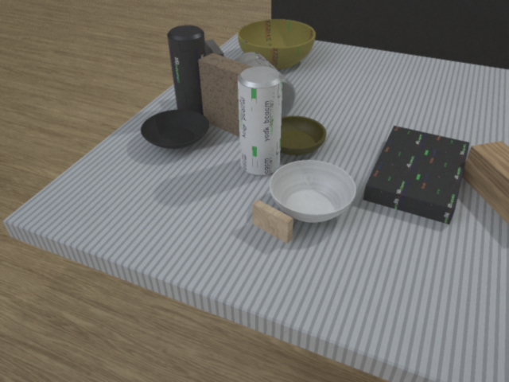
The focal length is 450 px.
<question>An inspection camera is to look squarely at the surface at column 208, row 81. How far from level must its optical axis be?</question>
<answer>0 deg</answer>
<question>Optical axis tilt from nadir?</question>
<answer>50 deg</answer>
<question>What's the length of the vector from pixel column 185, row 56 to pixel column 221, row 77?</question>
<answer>6.1 cm</answer>
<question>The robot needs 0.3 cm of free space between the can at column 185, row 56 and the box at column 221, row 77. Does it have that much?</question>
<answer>Yes</answer>
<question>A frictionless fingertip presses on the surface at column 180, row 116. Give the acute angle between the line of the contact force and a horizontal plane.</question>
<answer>45 deg</answer>
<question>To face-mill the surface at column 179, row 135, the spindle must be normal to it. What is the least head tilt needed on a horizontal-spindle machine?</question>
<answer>90 deg</answer>
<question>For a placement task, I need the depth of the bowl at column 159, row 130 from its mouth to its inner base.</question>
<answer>2.0 cm</answer>
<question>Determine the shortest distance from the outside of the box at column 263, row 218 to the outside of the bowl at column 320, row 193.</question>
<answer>0.7 cm</answer>
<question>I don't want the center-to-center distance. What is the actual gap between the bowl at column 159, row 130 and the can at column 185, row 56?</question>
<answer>0.8 cm</answer>
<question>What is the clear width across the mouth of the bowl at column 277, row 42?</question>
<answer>14.0 cm</answer>
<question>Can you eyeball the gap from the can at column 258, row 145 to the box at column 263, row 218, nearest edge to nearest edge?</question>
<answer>8.1 cm</answer>
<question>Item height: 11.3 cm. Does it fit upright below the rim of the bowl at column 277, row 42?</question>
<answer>No</answer>
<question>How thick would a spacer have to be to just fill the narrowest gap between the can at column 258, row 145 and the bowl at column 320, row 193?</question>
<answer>2.9 cm</answer>
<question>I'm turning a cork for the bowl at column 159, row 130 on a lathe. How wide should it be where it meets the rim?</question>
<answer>9.5 cm</answer>
